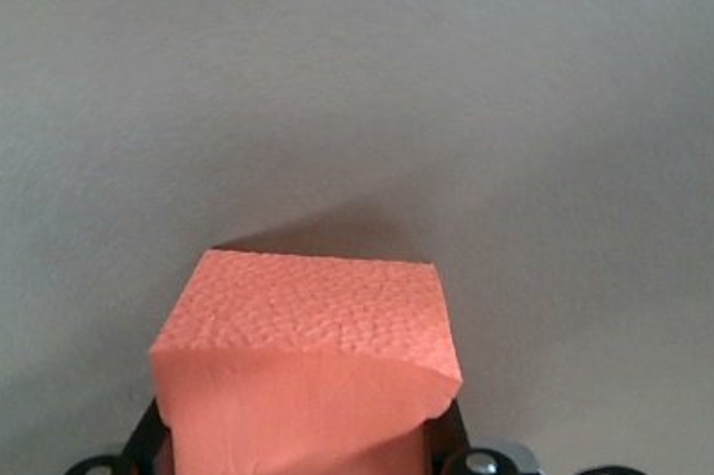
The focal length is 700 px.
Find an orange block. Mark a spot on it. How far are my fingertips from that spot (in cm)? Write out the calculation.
Where the fingertips would meet: at (306, 403), depth: about 16.4 cm
Orange block: at (302, 371), depth: about 12.5 cm
Ahead = object depth - fingertip depth = 12.5 - 16.4 = -3.9 cm
Right of the fingertips: about 0.2 cm
Down from the fingertips: about -2.0 cm
Straight-line distance = sqrt(ahead^2 + right^2 + down^2) = sqrt((-3.9)^2 + 0.2^2 + (-2.0)^2) = 4.4 cm
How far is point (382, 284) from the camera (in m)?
0.157
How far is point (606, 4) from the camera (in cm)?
17.7
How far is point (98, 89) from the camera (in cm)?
18.0
